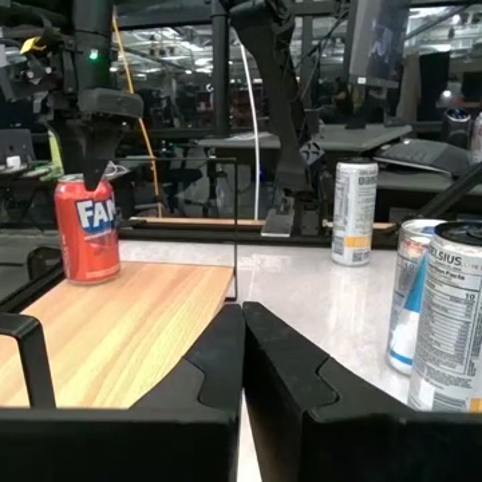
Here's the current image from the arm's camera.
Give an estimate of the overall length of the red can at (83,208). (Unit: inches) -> 4.7
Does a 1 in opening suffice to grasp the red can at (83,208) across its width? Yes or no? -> No.
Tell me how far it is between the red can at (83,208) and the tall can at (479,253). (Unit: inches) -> 14.3
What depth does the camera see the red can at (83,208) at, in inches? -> 18.4
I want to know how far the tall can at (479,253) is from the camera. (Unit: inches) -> 10.1
